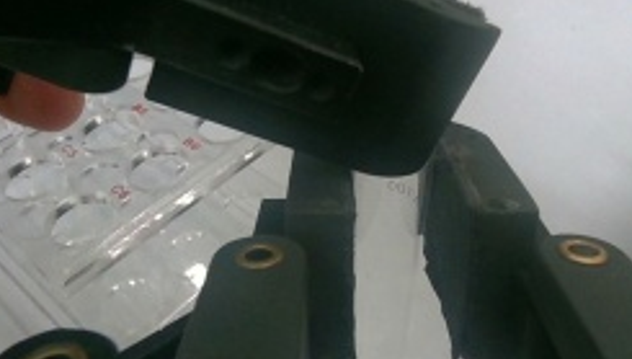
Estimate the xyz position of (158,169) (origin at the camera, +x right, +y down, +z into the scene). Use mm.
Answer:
(-43, -3, 157)

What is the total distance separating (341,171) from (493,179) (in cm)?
2.6

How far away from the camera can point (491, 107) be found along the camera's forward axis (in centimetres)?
27.6

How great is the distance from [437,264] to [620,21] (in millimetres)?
304

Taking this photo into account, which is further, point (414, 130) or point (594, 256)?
point (414, 130)

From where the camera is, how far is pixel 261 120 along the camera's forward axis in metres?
0.094

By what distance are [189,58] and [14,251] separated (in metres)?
0.184

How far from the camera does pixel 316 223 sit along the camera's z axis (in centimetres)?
7.9

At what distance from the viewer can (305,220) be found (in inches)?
3.10

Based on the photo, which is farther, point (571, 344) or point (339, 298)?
point (339, 298)

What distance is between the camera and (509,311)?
80mm

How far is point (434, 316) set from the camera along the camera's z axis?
19.8 centimetres

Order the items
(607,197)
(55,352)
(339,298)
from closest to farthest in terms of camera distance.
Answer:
(55,352) → (339,298) → (607,197)

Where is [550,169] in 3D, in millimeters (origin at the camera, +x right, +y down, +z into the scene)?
(105, -5, 245)

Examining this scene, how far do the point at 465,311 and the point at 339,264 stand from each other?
20mm

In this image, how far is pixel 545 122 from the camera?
266mm

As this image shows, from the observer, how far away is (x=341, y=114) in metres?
0.093

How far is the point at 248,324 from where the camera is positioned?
0.061 meters

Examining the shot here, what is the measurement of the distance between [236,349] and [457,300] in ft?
0.125

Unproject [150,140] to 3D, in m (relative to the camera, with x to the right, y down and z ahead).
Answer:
(-0.047, -0.011, 0.165)

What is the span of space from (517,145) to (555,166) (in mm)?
20

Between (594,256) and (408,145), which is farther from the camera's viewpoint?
(408,145)

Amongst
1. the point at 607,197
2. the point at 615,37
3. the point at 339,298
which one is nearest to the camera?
the point at 339,298
